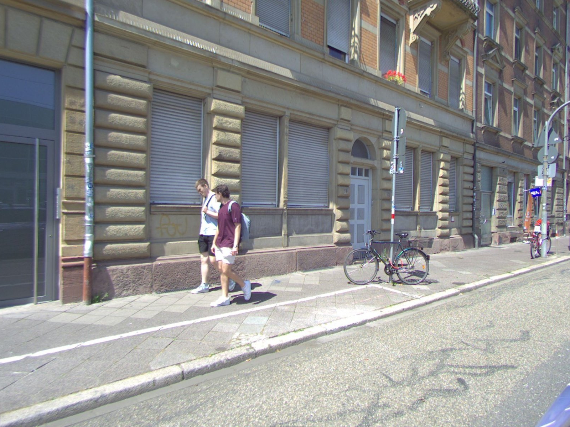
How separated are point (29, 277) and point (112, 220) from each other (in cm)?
131

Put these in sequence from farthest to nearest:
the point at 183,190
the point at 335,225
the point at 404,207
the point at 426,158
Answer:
the point at 426,158 → the point at 404,207 → the point at 335,225 → the point at 183,190

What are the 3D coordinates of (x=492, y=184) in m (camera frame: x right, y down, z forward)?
(9.16, -1.25, 15.28)

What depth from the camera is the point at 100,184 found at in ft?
18.1

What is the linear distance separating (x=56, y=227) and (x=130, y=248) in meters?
1.05

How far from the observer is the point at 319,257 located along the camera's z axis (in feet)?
27.2

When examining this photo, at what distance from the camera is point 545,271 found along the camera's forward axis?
358 inches

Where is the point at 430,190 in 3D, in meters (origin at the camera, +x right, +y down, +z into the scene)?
(5.00, -0.76, 11.98)

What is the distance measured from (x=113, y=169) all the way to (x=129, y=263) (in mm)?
1451

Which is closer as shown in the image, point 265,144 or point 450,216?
point 265,144

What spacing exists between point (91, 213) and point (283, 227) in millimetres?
3764

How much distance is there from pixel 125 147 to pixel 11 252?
6.90 ft

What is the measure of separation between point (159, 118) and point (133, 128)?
2.25 feet

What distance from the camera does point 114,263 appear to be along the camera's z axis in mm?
5620

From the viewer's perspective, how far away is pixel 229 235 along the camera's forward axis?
5323mm

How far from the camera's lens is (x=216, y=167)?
21.8 ft

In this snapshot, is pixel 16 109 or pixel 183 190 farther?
pixel 183 190

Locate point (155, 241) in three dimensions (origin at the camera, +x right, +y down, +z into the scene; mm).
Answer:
(-2208, 451, 6117)

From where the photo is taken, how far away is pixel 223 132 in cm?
670

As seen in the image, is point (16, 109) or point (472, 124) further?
point (472, 124)

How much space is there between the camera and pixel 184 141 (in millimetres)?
6601

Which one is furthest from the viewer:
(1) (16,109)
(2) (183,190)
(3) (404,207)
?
(3) (404,207)

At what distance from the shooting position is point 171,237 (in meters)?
6.31
